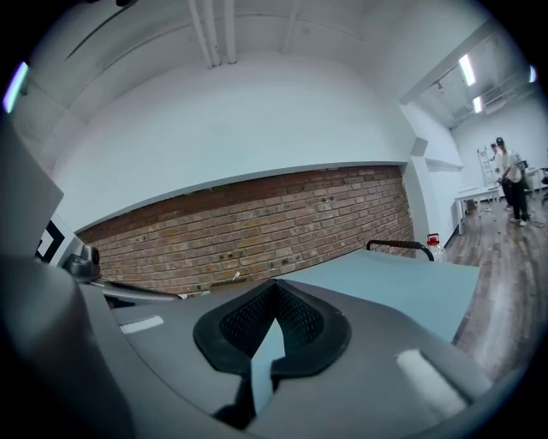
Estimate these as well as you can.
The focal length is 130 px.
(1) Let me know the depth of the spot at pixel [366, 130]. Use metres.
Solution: The distance from the camera to the spot at pixel [366, 130] is 0.849 metres.
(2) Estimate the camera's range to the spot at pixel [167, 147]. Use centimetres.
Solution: The spot at pixel [167, 147] is at a depth of 63.0 centimetres.
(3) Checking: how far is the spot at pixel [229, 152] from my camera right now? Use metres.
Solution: The spot at pixel [229, 152] has a depth from the camera of 0.685 metres.
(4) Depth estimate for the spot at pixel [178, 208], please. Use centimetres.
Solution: The distance from the camera to the spot at pixel [178, 208] is 74.7 centimetres.
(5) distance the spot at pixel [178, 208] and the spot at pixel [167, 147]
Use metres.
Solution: Straight-line distance, the spot at pixel [178, 208] to the spot at pixel [167, 147]: 0.422 metres.
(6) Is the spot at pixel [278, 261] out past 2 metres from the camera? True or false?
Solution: False
